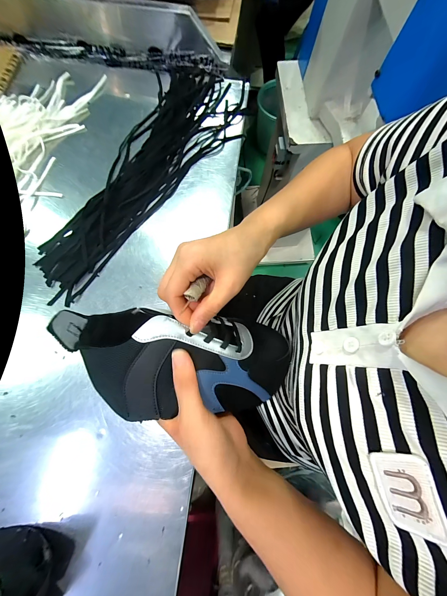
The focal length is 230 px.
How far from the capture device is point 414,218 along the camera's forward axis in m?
0.172

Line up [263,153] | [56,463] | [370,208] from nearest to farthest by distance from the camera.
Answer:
[370,208]
[56,463]
[263,153]

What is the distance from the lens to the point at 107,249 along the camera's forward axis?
395 millimetres

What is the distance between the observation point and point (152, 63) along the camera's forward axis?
0.487 metres

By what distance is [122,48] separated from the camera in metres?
0.492

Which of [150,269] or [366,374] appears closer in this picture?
[366,374]

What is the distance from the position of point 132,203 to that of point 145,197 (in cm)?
2.4

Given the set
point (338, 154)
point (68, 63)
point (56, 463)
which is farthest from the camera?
point (68, 63)

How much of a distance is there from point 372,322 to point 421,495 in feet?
0.334

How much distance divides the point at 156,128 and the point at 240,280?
41.0cm

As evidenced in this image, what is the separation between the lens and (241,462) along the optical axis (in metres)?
0.215

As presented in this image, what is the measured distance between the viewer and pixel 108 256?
395 mm

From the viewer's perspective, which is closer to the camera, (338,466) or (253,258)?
(338,466)

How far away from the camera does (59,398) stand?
0.352 meters

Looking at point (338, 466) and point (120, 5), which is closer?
point (338, 466)

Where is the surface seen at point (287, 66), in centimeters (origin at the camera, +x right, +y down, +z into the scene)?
(18.3, -65.9, 65.8)

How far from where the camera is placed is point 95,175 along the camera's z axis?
425mm

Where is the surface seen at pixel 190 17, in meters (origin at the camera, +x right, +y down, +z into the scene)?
(-0.061, -0.522, 0.429)

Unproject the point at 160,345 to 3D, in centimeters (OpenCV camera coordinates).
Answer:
(-6.0, 4.6, 22.0)

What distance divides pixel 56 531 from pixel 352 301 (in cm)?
46.7

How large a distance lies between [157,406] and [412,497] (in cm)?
19.0

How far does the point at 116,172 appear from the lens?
423 millimetres

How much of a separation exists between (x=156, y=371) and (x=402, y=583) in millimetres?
212
